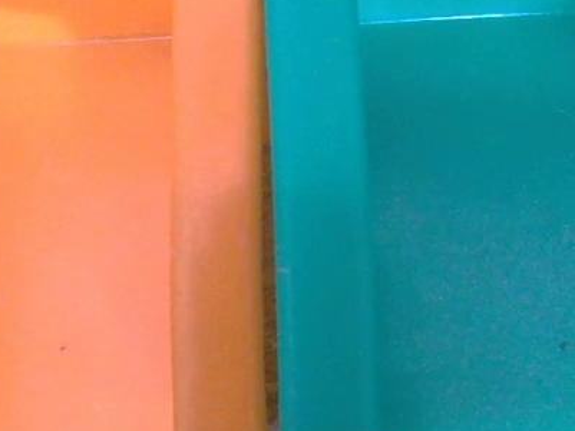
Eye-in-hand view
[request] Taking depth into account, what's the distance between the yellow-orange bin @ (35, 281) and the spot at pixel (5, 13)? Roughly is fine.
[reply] 7 centimetres
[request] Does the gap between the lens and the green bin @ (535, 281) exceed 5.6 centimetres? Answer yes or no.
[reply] yes
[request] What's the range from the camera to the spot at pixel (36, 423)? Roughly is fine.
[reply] 13 centimetres
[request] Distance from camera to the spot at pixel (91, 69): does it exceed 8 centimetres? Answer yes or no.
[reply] yes
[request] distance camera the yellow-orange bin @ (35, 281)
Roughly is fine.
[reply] 14 centimetres
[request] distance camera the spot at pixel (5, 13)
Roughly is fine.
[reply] 14 centimetres
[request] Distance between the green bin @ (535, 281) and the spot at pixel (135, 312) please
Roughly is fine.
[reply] 9 centimetres
